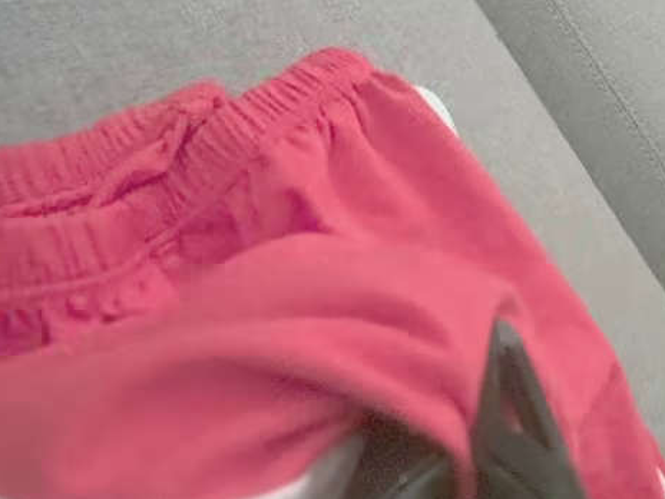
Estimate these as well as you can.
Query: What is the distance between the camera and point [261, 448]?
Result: 8 cm.
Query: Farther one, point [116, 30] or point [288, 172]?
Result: Point [116, 30].
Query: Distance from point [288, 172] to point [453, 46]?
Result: 18 cm.
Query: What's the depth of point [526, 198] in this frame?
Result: 31 cm.
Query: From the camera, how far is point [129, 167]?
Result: 19 cm.
